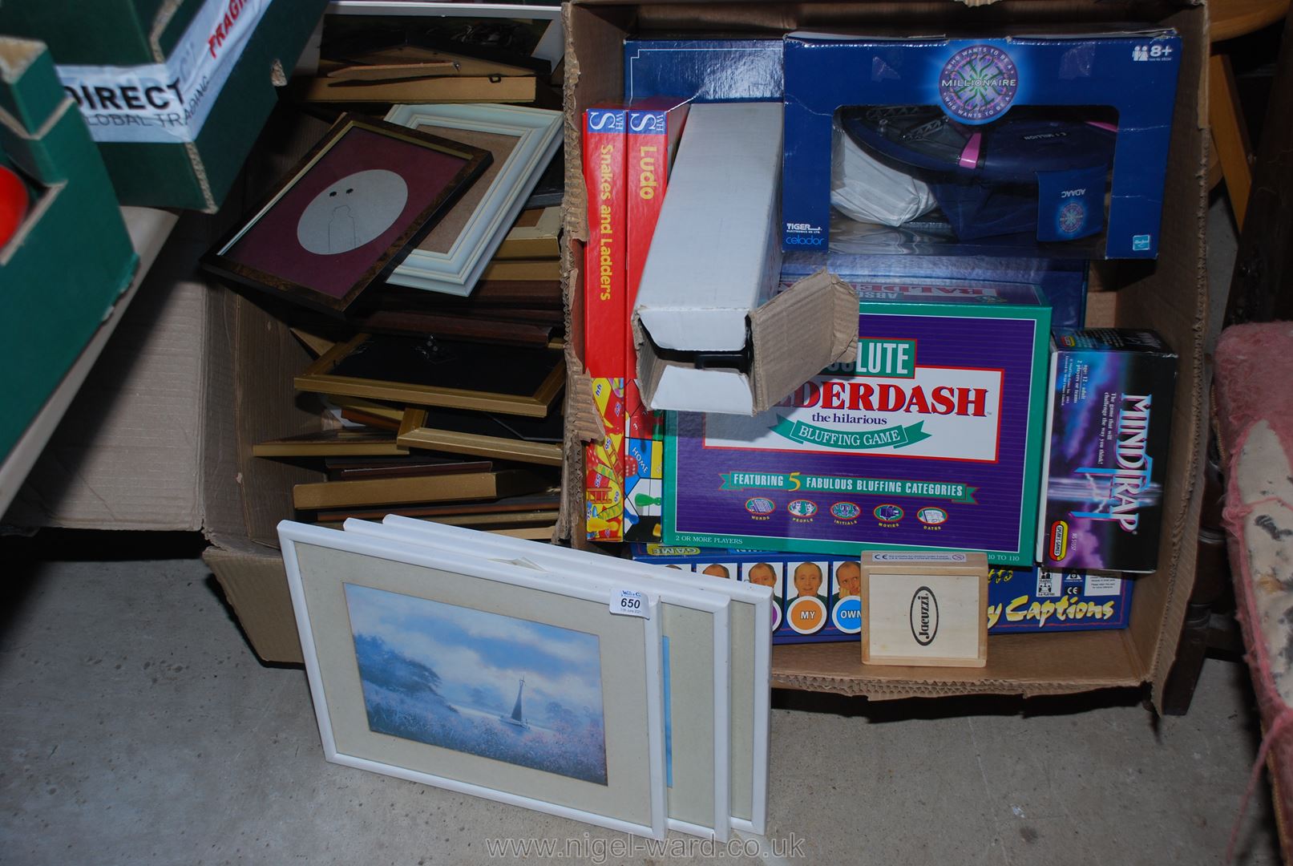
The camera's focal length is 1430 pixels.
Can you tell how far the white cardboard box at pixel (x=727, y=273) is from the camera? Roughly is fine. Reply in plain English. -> The depth is 100 cm.
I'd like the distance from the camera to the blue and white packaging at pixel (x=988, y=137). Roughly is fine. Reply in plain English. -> It's 114 cm away.
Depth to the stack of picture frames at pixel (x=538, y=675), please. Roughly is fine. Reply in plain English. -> About 115 cm.
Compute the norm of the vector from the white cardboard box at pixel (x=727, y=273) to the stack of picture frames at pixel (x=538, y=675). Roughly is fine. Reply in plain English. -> roughly 37 cm
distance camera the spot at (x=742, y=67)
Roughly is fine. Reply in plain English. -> It's 123 cm away.
